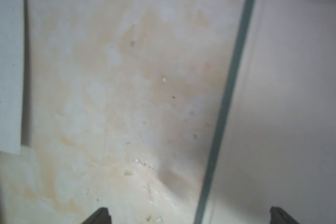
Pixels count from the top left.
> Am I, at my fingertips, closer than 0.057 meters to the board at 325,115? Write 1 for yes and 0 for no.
0
